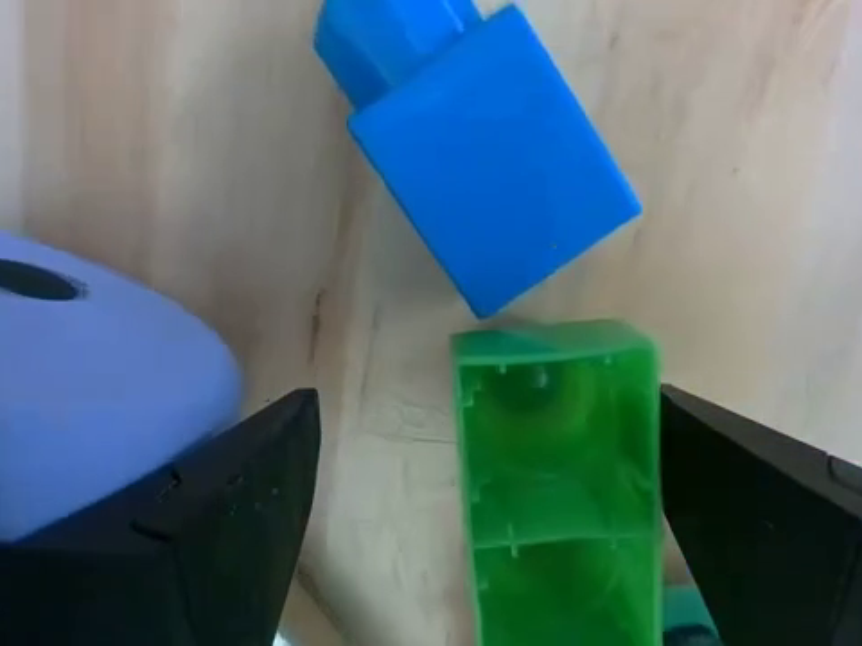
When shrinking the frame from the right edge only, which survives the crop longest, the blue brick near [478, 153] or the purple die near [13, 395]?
the purple die
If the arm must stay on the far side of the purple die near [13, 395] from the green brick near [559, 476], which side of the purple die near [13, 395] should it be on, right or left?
left
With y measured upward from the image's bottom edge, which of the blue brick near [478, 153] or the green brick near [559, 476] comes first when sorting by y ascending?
the green brick
